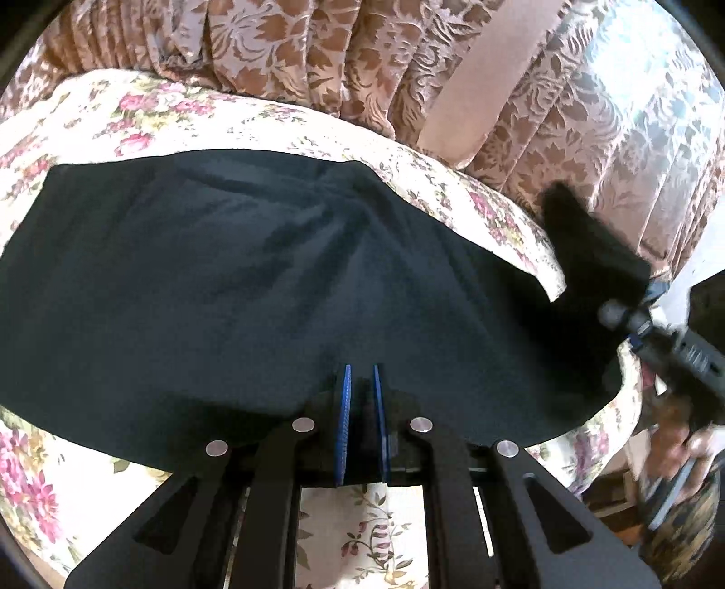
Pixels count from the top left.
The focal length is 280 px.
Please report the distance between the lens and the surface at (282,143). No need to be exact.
about 28 cm

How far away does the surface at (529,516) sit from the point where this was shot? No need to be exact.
about 4 cm

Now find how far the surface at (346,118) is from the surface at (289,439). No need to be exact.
about 52 cm

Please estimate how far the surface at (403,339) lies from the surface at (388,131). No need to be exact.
about 42 cm

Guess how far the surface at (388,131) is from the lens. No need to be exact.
about 43 cm

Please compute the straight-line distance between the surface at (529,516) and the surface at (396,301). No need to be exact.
about 15 cm

